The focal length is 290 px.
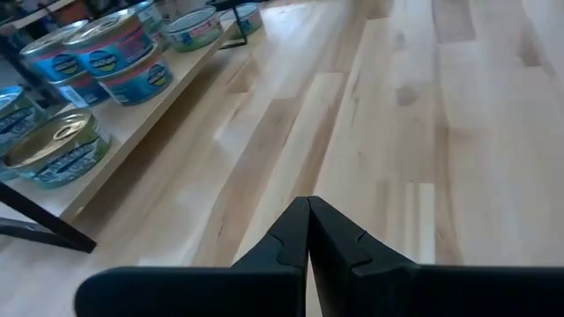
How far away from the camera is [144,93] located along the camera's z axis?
339mm

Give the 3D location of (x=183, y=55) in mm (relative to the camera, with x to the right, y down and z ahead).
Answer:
(-148, -156, 420)

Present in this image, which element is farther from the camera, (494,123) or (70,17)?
(70,17)

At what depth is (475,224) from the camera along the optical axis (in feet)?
0.583

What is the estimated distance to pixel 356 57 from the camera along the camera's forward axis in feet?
1.185

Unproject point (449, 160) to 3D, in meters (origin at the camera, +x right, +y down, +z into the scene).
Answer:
(0.126, -0.001, 0.215)

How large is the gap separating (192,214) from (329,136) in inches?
5.71

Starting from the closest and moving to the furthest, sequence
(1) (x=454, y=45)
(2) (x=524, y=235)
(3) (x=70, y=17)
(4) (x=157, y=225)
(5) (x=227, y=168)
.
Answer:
(2) (x=524, y=235) → (4) (x=157, y=225) → (5) (x=227, y=168) → (1) (x=454, y=45) → (3) (x=70, y=17)

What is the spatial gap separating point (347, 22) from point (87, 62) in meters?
0.359

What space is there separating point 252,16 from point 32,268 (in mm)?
485

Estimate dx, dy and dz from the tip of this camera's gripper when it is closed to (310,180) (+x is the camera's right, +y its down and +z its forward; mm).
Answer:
(13, -3, 134)

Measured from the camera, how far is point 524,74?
0.256 meters

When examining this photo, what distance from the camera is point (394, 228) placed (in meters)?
0.191

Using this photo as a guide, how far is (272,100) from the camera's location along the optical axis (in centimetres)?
34.8

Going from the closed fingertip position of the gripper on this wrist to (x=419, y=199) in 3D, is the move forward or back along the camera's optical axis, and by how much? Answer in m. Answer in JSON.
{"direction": "forward", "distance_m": 0.091}

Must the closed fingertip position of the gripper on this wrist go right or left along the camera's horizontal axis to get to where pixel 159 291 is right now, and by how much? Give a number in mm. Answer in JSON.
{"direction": "left", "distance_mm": 26}

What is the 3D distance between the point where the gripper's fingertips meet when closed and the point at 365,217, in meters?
0.107

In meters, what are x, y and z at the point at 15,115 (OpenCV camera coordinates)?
(-0.272, -0.046, 0.286)

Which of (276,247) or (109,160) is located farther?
(109,160)

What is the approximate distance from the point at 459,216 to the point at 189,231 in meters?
0.204

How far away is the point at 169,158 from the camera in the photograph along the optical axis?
1.068 feet

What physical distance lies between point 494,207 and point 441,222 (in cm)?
3.5

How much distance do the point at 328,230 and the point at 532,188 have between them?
183mm

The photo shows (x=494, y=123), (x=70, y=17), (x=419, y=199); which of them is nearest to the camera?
(x=419, y=199)

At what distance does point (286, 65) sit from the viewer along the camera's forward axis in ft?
1.319

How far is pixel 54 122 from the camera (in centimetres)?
29.4

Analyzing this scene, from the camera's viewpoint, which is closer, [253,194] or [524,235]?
[524,235]
